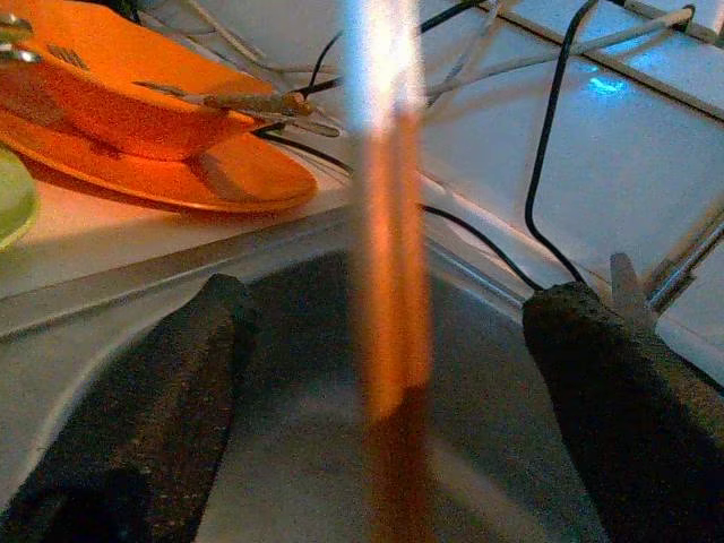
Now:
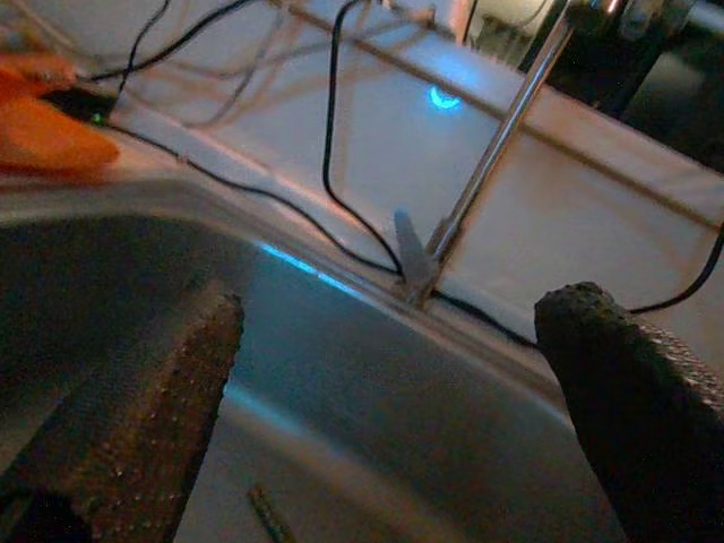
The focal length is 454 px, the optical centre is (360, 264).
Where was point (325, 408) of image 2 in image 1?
[506, 457]
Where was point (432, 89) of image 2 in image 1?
[664, 104]
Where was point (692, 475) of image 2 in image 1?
on the gripper
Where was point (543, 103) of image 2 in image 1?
out of view
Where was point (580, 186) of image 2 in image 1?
out of view
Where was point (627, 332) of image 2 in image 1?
on the gripper
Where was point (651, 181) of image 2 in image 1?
out of view
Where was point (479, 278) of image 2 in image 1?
[693, 325]
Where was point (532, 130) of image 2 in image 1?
out of view
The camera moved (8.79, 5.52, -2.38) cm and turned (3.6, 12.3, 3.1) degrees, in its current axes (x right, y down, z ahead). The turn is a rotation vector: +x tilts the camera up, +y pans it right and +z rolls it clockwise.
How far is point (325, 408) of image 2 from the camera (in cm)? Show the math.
Same point in image 1: (506, 457)
Lens distortion: small
Corrected for the turn = (506, 457) rotated by (-3.6, -12.3, -3.1) degrees = (417, 476)
Disparity in x = 417 − 325 = 92 px
Pixels from centre = 417 − 360 = 57 px
Depth = (focal length × move right − pixels from centre × move ahead) / disparity = (454 × 8.79 − 57 × (-2.38)) / 92 = (3990.66 − (-135.66)) / 92 = 4126.32 / 92 = 44.9 cm
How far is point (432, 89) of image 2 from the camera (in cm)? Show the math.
Same point in image 1: (664, 104)
Lens distortion: small
Corrected for the turn = (664, 104) rotated by (-3.6, -12.3, -3.1) degrees = (528, 139)
Disparity in x = 528 − 432 = 96 px
Pixels from centre = 528 − 360 = 168 px
Depth = (focal length × move right − pixels from centre × move ahead) / disparity = (454 × 8.79 − 168 × (-2.38)) / 96 = (3990.66 − (-399.84)) / 96 = 4390.5 / 96 = 45.7 cm
